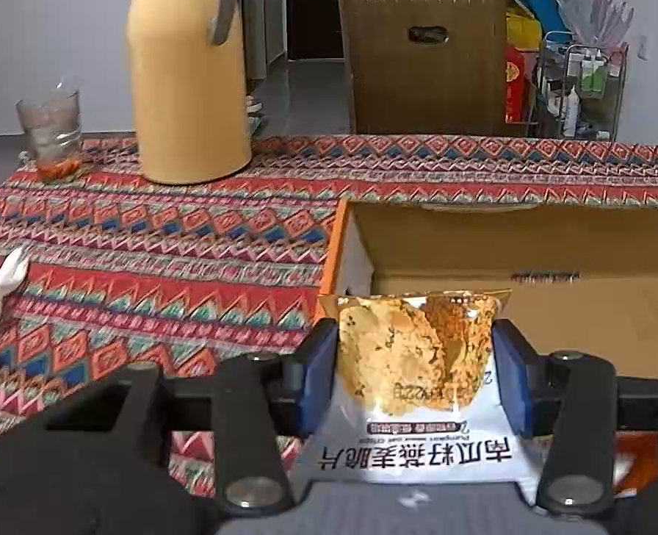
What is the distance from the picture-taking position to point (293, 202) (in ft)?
1.828

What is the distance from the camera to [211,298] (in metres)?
0.423

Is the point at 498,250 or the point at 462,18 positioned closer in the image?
the point at 498,250

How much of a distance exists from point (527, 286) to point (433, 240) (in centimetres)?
8.5

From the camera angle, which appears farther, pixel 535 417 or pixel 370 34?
pixel 370 34

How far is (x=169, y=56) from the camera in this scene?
53.8 cm

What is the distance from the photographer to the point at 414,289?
423 millimetres

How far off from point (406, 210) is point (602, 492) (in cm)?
35.3

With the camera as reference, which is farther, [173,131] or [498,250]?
[173,131]

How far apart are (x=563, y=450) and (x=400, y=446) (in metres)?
0.055

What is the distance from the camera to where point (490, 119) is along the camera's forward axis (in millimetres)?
1217

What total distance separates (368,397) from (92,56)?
307.0 centimetres

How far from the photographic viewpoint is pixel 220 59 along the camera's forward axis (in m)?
0.560

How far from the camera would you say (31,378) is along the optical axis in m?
0.346

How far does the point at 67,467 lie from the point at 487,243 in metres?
0.384

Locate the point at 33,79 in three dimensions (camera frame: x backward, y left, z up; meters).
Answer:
(-2.742, 1.770, 1.009)

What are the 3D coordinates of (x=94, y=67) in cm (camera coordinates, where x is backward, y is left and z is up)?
(-268.8, 132.8, 103.6)

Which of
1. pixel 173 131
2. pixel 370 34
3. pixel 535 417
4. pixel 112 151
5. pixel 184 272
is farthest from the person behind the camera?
pixel 370 34

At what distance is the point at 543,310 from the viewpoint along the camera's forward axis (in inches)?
15.35

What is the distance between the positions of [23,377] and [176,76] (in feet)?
1.156

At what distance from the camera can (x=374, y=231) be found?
0.416m

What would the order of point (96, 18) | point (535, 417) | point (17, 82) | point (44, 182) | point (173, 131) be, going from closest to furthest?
point (535, 417) < point (173, 131) < point (44, 182) < point (96, 18) < point (17, 82)

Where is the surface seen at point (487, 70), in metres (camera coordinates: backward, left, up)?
(-1.161, -0.356, 0.448)
